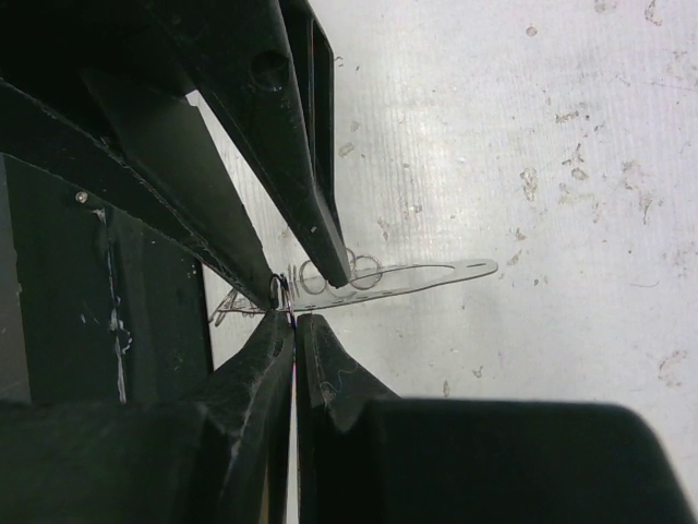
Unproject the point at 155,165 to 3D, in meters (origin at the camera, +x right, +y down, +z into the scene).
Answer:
(-0.048, -0.024, 0.113)

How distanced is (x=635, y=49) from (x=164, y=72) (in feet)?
1.055

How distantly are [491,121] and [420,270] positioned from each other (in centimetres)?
11.0

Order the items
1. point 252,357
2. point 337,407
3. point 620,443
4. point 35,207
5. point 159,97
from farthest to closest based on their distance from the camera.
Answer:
point 35,207 > point 159,97 > point 252,357 > point 337,407 > point 620,443

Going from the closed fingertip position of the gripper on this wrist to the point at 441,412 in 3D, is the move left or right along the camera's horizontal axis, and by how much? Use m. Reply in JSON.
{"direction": "right", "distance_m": 0.024}

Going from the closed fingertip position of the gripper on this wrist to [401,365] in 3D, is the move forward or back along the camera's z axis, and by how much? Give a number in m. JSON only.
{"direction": "forward", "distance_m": 0.177}

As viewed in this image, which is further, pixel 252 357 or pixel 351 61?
pixel 351 61

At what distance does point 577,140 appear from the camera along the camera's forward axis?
0.326 m

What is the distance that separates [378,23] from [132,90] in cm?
24.9

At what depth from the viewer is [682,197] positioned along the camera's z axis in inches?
12.88

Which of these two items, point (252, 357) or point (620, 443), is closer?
point (620, 443)

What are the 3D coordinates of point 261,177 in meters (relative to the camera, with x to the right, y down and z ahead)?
(-0.022, -0.021, 0.117)

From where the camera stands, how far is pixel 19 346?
1.052ft

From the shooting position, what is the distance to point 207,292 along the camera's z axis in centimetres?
32.5

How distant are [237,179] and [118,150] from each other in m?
0.224

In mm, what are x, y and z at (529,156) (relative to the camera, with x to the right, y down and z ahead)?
(119, -70, 326)

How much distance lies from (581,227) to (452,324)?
0.106 m

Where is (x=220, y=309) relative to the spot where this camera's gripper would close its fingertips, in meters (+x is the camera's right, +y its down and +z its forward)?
(-0.072, 0.015, 0.176)

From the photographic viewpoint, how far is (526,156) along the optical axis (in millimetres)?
326

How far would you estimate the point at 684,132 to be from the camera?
1.073ft

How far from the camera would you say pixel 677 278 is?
0.327 m

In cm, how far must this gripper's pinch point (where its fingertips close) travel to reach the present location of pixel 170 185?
5.6

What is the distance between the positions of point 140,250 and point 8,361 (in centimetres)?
12.9

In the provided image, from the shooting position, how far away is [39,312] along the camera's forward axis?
0.320 m

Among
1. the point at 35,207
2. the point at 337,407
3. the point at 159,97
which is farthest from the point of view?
the point at 35,207

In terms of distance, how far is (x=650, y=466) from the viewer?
0.110ft

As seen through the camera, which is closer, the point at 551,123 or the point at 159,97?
the point at 159,97
